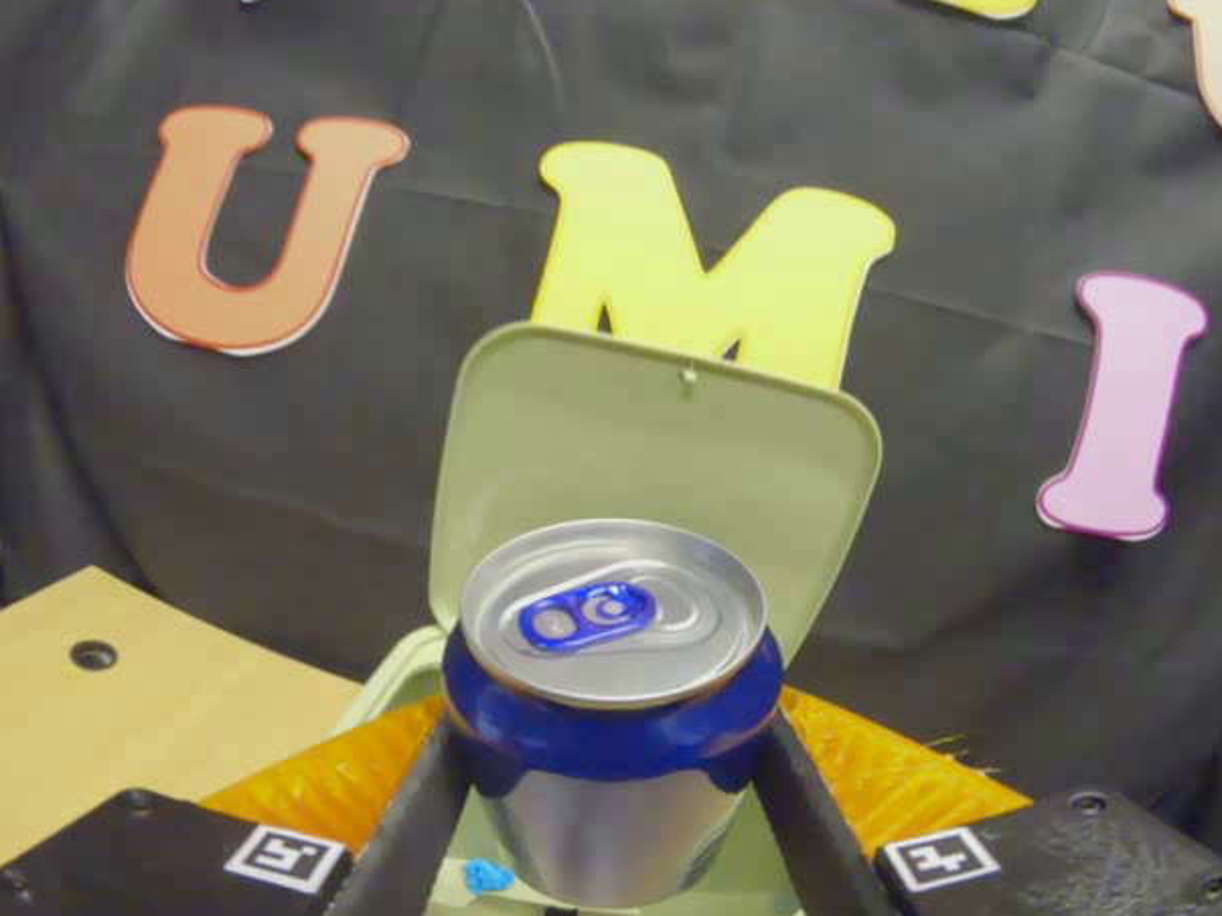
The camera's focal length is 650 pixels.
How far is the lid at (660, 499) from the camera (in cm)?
30.2
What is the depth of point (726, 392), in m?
0.272
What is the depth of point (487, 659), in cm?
10.1
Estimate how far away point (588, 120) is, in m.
0.573
